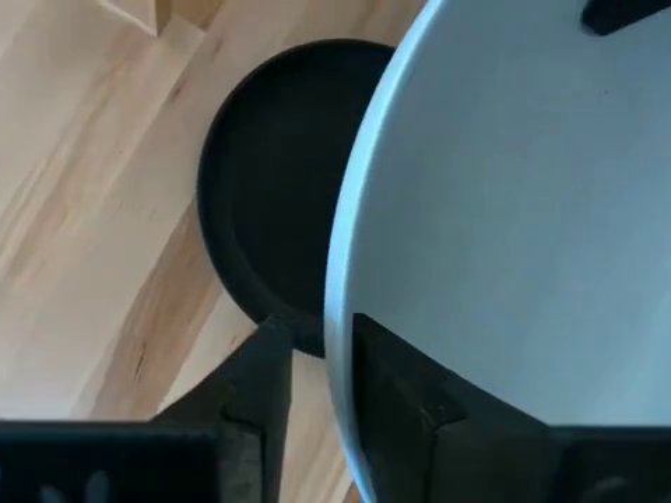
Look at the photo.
In the end effector's own frame, reaching the black plate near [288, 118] takes a move of 0.3 inches to the left, 1.6 inches up and 8.0 inches forward.
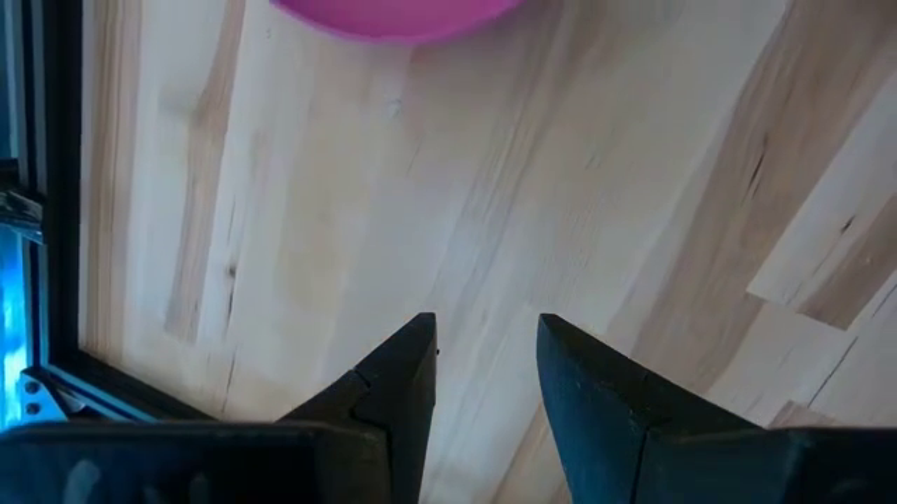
In the end effector's own frame, reaching the matte pale pink plate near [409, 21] takes a move of 1.1 inches to the left, 3.2 inches up and 4.2 inches forward.
